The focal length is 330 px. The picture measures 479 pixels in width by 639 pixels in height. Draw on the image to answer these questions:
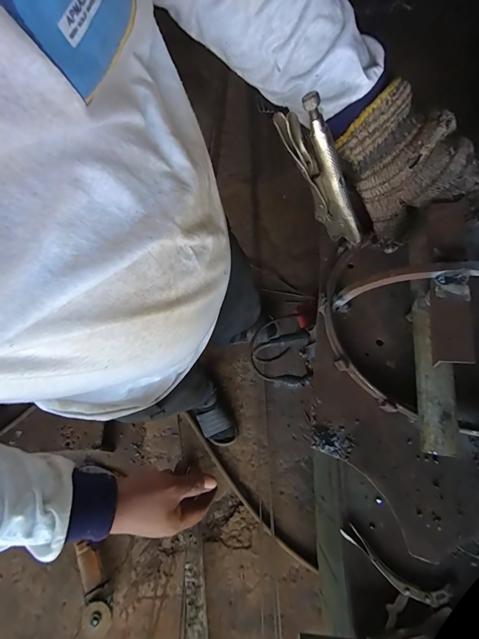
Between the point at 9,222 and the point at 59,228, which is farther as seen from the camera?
the point at 59,228

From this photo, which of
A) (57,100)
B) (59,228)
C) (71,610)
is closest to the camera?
(57,100)

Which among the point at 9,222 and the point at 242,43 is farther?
the point at 242,43

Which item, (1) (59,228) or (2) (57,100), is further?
(1) (59,228)

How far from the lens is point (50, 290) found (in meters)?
0.200

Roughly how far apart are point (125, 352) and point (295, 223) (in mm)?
1231

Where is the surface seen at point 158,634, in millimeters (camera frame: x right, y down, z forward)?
(-229, 885, 938)

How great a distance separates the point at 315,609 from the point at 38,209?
1198 millimetres

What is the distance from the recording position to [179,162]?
23.8 cm

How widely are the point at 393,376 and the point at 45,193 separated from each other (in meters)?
0.349

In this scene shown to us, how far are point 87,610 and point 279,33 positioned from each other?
1.267 m

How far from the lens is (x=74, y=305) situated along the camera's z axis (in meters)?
0.216

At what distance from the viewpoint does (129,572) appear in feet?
3.256

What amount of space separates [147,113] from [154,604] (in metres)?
1.228

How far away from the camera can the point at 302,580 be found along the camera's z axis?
978 millimetres

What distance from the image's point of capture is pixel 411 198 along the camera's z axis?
12.76 inches

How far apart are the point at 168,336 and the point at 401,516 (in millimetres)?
279

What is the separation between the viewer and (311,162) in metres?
0.311

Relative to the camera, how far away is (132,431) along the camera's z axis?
113.2 centimetres

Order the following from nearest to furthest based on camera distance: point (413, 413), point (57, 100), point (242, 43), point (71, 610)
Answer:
point (57, 100)
point (242, 43)
point (413, 413)
point (71, 610)

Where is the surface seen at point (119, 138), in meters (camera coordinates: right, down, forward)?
(-0.076, -0.114, 0.211)

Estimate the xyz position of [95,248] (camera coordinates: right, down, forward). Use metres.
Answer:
(-0.091, -0.044, 0.209)

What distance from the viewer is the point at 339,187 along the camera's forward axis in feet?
1.020
